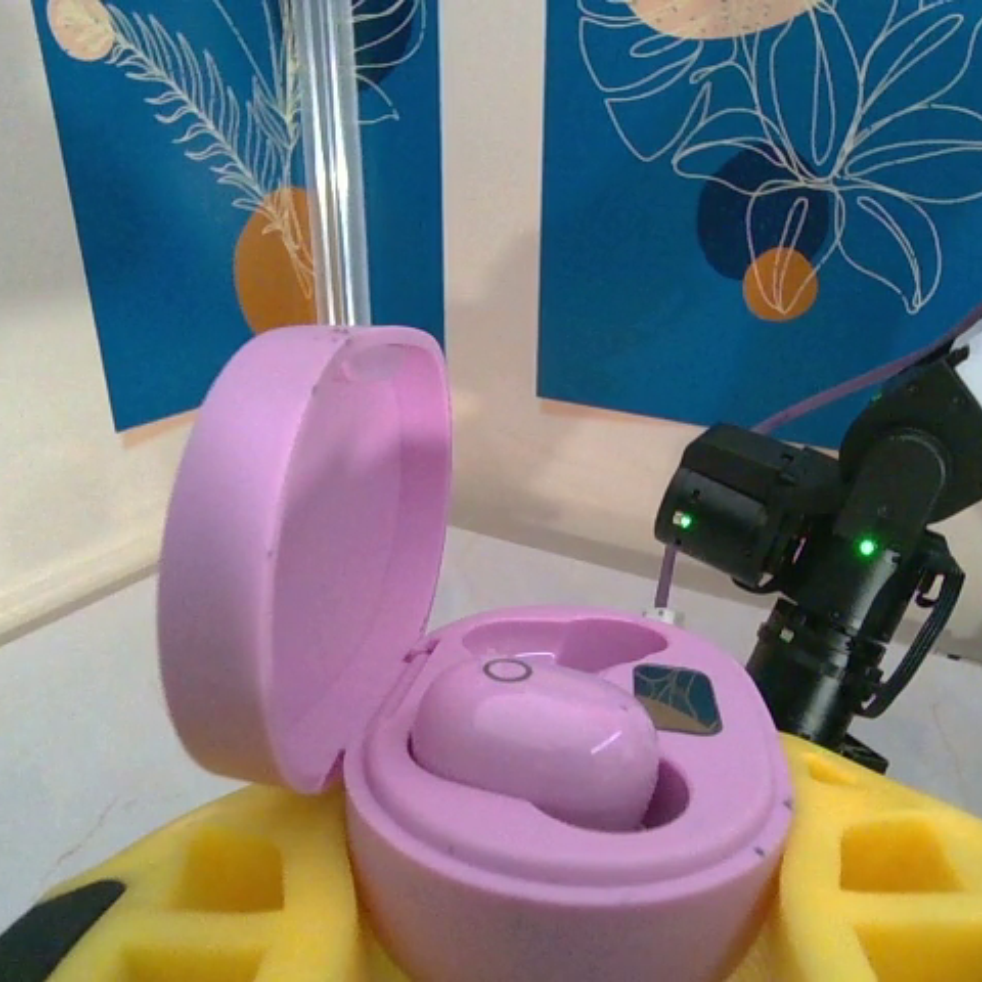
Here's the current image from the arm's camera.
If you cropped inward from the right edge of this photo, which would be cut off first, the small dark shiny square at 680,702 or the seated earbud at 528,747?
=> the small dark shiny square
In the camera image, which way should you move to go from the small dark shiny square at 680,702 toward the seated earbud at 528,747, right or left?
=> left
